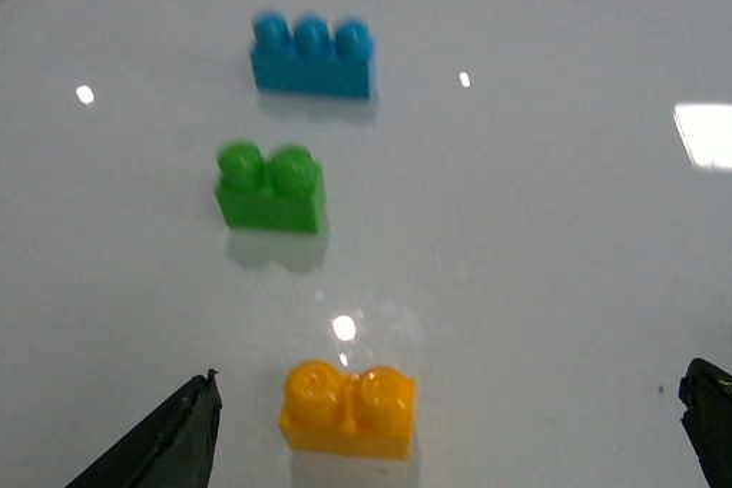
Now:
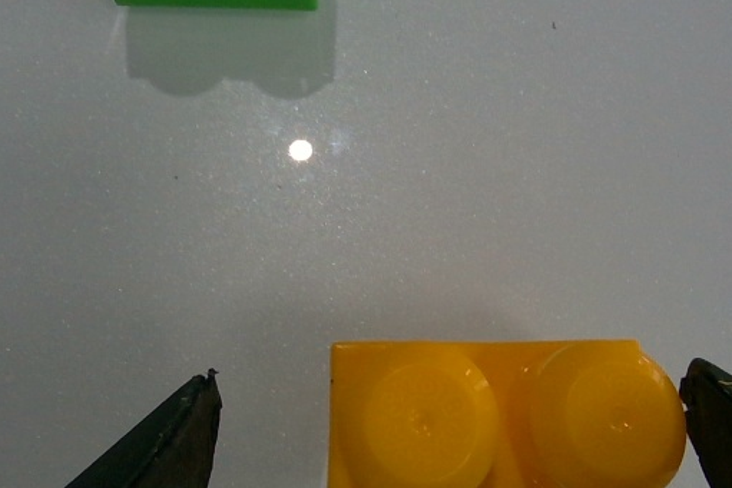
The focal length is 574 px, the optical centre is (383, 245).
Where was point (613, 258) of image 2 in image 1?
[446, 361]
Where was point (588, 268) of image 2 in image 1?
[432, 364]
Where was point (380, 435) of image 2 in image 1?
[300, 386]
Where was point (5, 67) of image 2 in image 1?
[172, 252]
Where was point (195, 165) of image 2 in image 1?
[251, 302]
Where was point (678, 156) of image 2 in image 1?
[489, 315]
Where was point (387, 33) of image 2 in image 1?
[352, 247]
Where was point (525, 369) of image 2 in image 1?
[359, 376]
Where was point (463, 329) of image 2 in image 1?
hidden
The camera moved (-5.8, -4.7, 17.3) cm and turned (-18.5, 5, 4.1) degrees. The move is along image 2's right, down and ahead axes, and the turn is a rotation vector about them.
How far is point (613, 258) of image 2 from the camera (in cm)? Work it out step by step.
Same point in image 1: (446, 361)
Lens distortion: small
Without the rotation = (446, 361) rotated by (18.5, -5, -4.1) degrees = (396, 171)
Disparity in x = 396 − 613 = -217 px
Pixels from centre = 396 − 383 = 13 px
Depth = (focal length × move right − pixels from centre × move ahead) ÷ disparity = (574 × (-5.8) − 13 × 17.3) ÷ (-217) = (-3329.2 − 224.9) ÷ (-217) = -3554.1 ÷ (-217) = 16.4 cm
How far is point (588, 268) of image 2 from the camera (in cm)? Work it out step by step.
Same point in image 1: (432, 364)
Lens distortion: small
Without the rotation = (432, 364) rotated by (18.5, -5, -4.1) degrees = (383, 175)
Disparity in x = 383 − 588 = -205 px
Pixels from centre = 383 − 383 = 0 px
Depth = (focal length × move right − pixels from centre × move ahead) ÷ disparity = (574 × (-5.8) − 0 × 17.3) ÷ (-205) = (-3329.2 − 0) ÷ (-205) = -3329.2 ÷ (-205) = 16.2 cm
